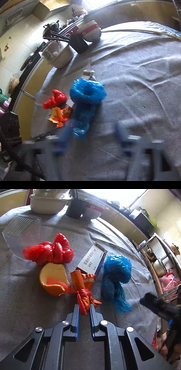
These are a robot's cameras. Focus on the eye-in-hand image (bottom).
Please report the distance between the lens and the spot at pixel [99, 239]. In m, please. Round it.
0.29 metres

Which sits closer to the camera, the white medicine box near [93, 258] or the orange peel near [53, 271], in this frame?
The orange peel

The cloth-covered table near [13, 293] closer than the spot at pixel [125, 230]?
Yes

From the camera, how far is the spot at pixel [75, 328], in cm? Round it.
7 centimetres

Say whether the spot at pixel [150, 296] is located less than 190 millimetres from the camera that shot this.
Yes

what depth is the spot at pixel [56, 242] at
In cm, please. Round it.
13 centimetres

